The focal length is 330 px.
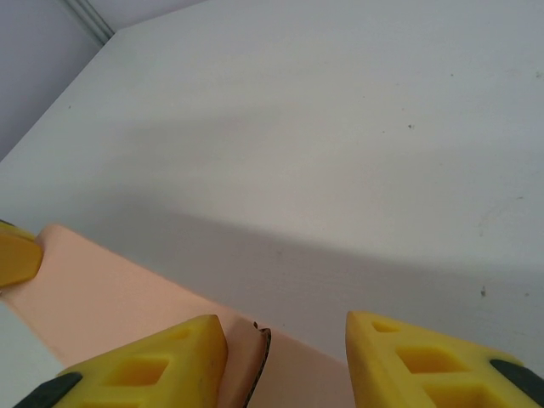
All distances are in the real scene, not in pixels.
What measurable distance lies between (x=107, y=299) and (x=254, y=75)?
30.6cm

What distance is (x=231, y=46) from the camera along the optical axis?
1.428 feet

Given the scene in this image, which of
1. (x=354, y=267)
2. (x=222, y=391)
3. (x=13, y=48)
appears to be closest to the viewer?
(x=222, y=391)

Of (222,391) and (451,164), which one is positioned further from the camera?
(451,164)

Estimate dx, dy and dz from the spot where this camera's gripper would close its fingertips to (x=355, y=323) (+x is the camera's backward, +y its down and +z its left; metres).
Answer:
(0.011, -0.006, -0.019)

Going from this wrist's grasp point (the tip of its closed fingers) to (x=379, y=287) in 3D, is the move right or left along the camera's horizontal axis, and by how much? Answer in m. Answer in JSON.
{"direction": "right", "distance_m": 0.058}

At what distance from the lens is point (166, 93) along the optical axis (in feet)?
1.449

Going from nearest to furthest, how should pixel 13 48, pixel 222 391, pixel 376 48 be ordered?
1. pixel 222 391
2. pixel 376 48
3. pixel 13 48

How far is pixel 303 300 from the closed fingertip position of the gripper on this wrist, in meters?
0.111

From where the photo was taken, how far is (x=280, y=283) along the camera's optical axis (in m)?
0.213

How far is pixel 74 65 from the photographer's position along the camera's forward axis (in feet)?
2.220

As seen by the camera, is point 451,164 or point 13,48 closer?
point 451,164

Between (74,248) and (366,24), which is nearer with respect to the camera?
(74,248)

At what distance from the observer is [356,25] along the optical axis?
1.121 ft

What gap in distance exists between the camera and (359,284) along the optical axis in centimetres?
19.1

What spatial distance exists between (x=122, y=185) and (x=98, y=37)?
0.528 metres

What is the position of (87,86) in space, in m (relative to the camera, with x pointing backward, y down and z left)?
(-0.598, -0.213, 0.339)

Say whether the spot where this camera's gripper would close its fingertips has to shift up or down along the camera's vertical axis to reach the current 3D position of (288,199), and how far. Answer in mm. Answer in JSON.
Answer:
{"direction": "up", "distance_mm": 39}

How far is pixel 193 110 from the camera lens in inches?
15.22

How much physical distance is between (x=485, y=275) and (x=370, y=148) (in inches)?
4.54

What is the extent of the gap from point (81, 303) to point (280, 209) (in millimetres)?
145

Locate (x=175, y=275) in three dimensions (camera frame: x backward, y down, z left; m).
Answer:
(-0.255, 0.056, 0.075)

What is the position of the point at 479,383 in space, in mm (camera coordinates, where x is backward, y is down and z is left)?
(-57, 31, -36)

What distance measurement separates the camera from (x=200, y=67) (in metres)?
0.442

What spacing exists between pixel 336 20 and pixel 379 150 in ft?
0.668

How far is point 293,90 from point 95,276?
25.2 centimetres

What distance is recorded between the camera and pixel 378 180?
22.6 centimetres
